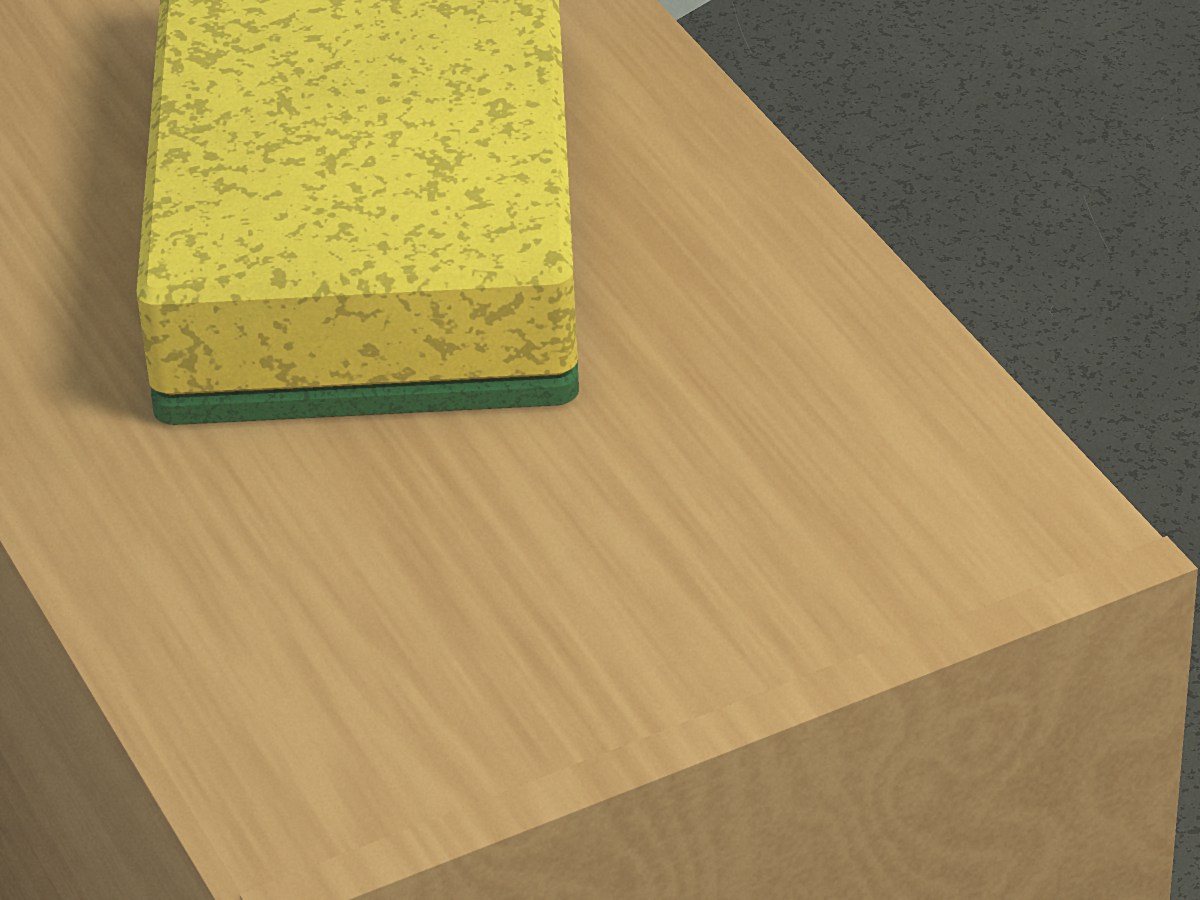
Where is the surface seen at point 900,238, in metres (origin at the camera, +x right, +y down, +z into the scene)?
(0.102, -0.072, 1.361)

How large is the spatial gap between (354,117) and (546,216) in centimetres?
4.6

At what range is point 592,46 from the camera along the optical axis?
77.0cm

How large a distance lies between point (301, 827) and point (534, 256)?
0.113 meters

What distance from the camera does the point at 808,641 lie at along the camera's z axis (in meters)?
0.642

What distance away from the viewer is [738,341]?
0.700 m

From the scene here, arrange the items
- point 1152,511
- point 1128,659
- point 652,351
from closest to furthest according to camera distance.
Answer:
point 1128,659
point 652,351
point 1152,511

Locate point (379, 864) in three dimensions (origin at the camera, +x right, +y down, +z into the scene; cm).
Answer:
(-3.3, 6.3, 60.7)

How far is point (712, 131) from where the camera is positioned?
0.747m

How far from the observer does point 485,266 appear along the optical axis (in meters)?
0.671

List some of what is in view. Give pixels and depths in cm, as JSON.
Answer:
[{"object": "sponge", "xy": [356, 210], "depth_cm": 68.4}]

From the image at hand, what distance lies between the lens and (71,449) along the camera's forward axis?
2.245ft

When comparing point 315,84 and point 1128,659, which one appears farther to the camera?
point 315,84

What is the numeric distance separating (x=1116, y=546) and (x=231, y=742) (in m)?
0.149

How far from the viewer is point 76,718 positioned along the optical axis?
65.7 cm

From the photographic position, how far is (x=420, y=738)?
2.060 ft

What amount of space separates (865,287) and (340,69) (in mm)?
102

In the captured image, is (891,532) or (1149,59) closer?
(891,532)
